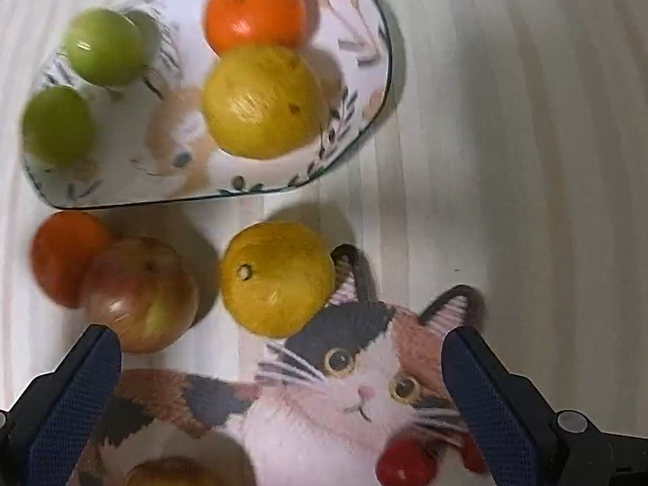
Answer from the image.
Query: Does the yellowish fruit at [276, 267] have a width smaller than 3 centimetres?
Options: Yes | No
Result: No
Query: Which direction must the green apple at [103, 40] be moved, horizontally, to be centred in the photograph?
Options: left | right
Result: right
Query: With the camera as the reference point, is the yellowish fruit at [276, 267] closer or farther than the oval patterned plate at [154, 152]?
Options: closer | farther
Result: closer
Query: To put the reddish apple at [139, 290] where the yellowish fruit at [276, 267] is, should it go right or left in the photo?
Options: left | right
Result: right
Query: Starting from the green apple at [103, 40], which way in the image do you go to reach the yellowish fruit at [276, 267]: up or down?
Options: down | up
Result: down
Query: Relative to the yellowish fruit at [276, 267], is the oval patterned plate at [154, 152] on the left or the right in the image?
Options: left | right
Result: left
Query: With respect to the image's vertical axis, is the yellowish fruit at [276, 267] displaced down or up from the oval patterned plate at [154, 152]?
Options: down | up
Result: down
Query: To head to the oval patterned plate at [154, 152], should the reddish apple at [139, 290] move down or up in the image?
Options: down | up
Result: up
